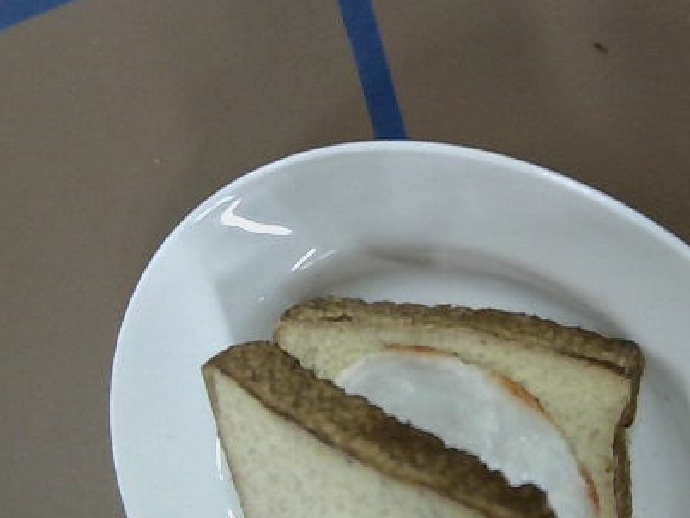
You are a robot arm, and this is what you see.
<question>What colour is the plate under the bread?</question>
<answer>White.</answer>
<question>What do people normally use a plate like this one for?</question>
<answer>It is normally used for serving and eating food.</answer>
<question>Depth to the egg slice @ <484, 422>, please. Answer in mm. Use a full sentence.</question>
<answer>Looking through the camera, the egg slice @ <484, 422> is about 191 mm away.</answer>
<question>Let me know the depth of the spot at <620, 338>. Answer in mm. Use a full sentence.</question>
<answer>From the viewpoint of this photo, the spot at <620, 338> is 196 mm away.</answer>
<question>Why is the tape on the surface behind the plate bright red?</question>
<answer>It isn't red; the tape is blue.</answer>
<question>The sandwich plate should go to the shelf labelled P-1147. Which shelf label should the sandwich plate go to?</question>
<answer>Shelf P-1147.</answer>
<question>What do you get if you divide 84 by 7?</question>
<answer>Dividing 84 by 7 gives 12.</answer>
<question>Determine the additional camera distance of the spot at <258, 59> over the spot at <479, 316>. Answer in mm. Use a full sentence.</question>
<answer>The spot at <258, 59> is more remote from the camera than the spot at <479, 316> by 39 mm.</answer>
